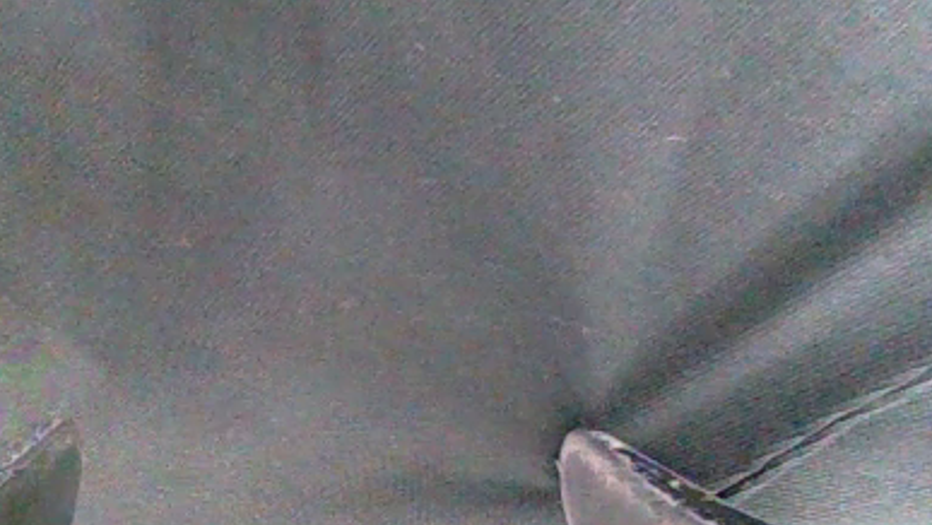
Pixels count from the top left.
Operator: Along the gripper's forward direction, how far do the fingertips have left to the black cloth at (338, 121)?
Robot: It's 0.024 meters.
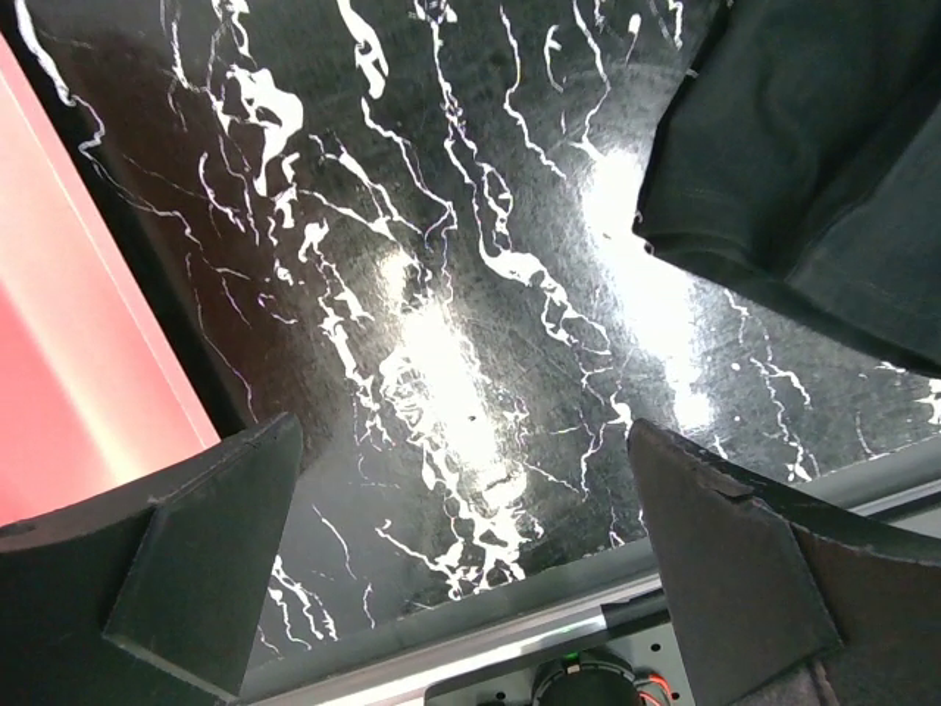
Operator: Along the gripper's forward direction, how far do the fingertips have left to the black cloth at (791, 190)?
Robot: It's 0.155 meters.
